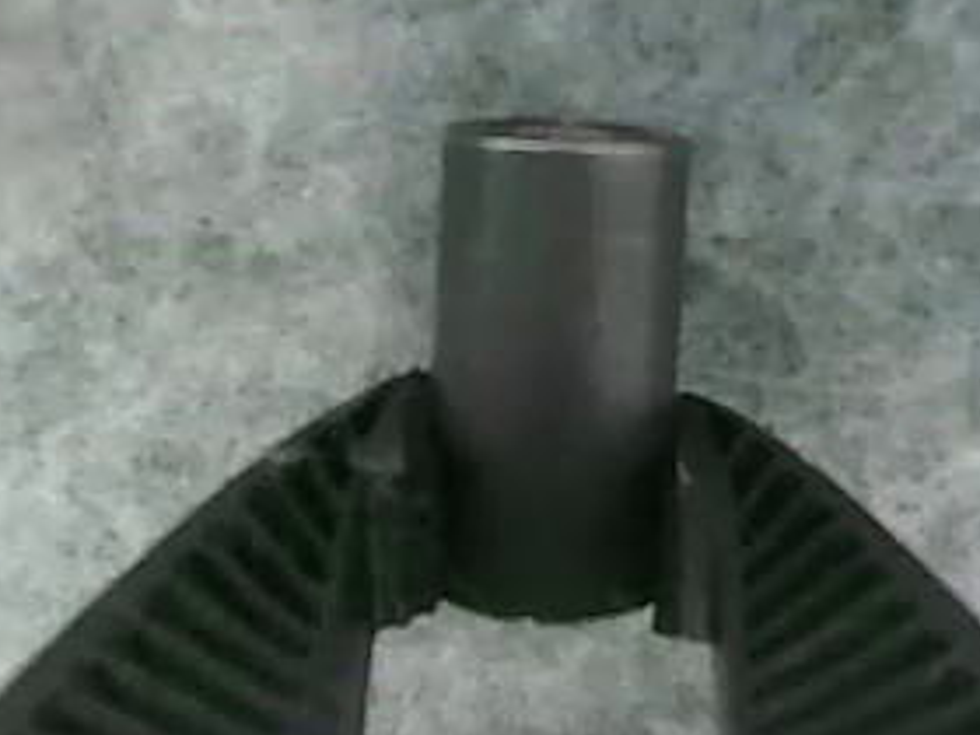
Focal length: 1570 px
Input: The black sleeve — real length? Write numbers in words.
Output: four centimetres
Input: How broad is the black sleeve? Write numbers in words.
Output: two centimetres
